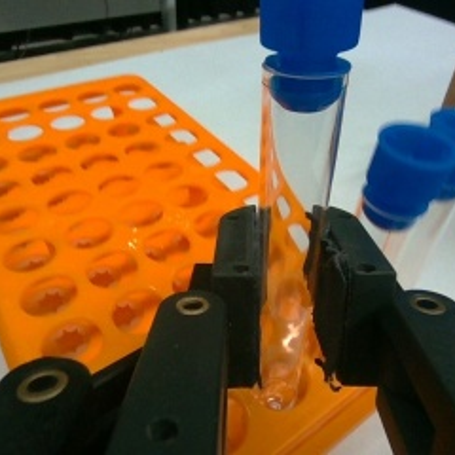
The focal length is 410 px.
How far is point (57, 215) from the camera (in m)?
0.17
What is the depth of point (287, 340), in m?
0.09
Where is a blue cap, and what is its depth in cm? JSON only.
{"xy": [418, 156], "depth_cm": 8.1}
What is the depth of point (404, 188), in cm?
8.3
